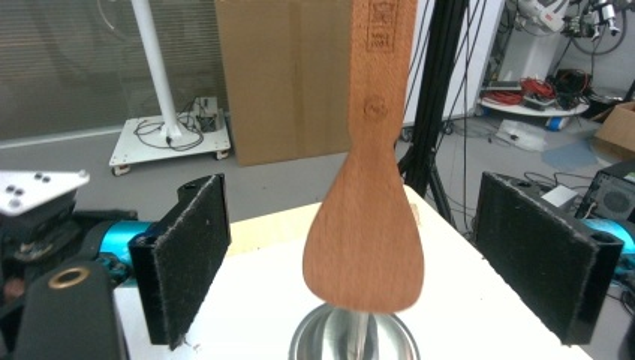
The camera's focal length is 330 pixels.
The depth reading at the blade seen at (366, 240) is 0.19 metres.
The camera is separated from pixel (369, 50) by 0.15 metres.
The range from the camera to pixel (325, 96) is 1.84 metres.
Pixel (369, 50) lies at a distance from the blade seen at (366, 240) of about 0.10 metres.
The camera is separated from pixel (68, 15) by 1.90 metres.
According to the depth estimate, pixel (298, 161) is 1.97 metres from the camera.
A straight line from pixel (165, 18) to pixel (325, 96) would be 1.14 metres long.
